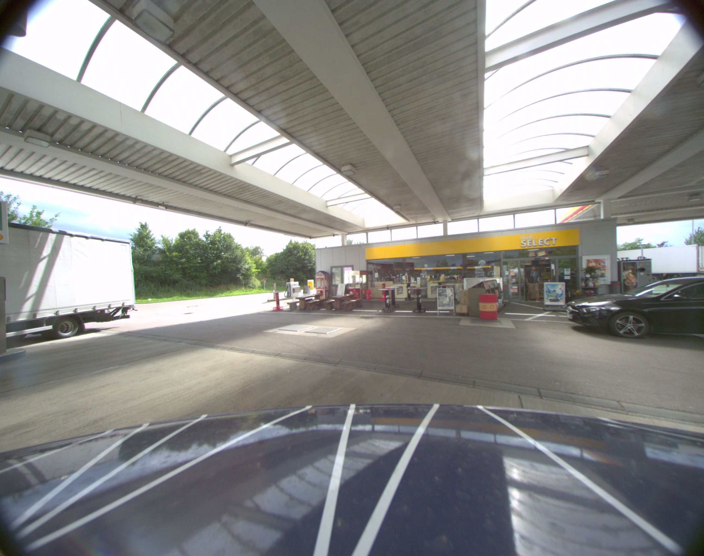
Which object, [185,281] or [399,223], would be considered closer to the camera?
[399,223]

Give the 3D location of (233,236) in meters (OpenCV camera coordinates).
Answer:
(-16.60, -6.12, 34.22)

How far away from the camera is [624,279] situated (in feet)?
37.1

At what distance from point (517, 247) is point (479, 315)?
6.41 m

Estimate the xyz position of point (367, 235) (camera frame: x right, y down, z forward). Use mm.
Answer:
(1041, -3230, 17734)

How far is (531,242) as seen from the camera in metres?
12.9

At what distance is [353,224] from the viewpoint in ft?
50.3

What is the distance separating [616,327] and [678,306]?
1.15 m

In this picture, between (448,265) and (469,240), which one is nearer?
(469,240)

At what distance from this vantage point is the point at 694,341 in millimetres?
5875

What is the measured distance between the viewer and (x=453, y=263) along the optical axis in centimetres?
2244

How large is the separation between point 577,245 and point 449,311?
792 centimetres

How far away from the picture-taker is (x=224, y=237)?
32.3m

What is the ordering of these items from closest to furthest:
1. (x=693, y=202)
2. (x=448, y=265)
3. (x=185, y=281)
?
(x=693, y=202), (x=448, y=265), (x=185, y=281)

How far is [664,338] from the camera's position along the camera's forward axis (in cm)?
577

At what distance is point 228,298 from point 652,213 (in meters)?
33.5

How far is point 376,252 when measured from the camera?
1694cm

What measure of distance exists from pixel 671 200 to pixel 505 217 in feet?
24.6

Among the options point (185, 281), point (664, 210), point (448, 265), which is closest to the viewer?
point (664, 210)

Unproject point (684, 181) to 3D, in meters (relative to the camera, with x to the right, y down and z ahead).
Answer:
(12.58, -3.78, 9.41)

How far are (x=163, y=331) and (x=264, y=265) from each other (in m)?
31.5

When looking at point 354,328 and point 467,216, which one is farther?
point 467,216

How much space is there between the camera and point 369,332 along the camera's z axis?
8032mm
